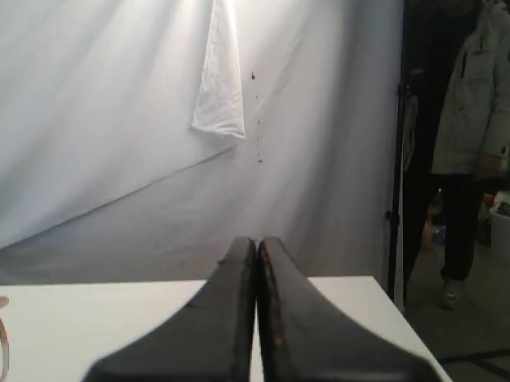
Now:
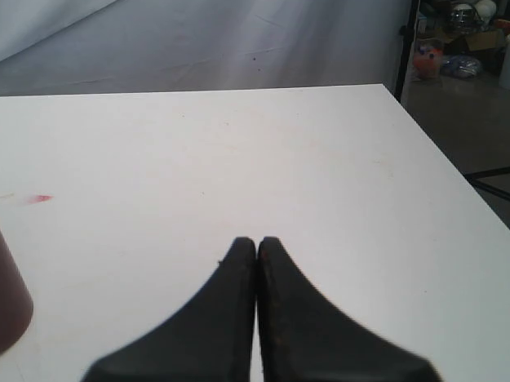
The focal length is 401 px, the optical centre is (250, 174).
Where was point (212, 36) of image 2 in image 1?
[213, 219]
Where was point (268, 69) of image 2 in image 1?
hidden
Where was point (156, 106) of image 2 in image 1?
[158, 301]
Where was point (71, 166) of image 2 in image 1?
[72, 371]
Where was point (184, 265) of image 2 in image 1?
out of view
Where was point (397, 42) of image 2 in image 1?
[382, 226]
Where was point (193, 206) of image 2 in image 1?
out of view
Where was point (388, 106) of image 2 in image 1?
[377, 304]
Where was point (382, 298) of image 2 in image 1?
out of view
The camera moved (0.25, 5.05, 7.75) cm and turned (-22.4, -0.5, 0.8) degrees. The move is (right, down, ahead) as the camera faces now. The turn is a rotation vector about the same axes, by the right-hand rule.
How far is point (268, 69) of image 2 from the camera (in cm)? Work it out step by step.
Match in image 1: hidden, so can't triangulate
Depth ≈ 134.3 cm
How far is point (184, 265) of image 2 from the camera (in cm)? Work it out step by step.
Match in image 1: out of view, so can't triangulate
Depth ≈ 38.4 cm
